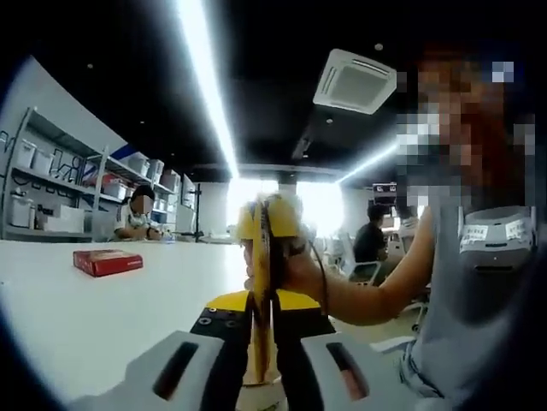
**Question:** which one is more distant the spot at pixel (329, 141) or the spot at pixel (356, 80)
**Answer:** Ranking the spot at pixel (329, 141) and the spot at pixel (356, 80) by depth, the farther comes out as the spot at pixel (329, 141).

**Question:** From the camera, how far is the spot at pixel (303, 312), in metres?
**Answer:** The spot at pixel (303, 312) appears at a camera distance of 0.08 metres.

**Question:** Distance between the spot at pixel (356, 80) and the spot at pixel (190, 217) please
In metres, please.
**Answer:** As the crow flies, the spot at pixel (356, 80) to the spot at pixel (190, 217) is 2.58 metres.

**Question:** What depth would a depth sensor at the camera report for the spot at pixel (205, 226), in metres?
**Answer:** The camera's distance to the spot at pixel (205, 226) comes out to 4.65 metres.

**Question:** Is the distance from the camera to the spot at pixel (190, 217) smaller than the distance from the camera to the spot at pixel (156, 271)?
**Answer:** no

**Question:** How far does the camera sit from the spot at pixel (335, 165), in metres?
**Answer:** The camera's distance to the spot at pixel (335, 165) comes out to 4.46 metres.

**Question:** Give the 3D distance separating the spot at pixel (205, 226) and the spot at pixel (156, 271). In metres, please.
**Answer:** The 3D distance between the spot at pixel (205, 226) and the spot at pixel (156, 271) comes to 4.31 metres.

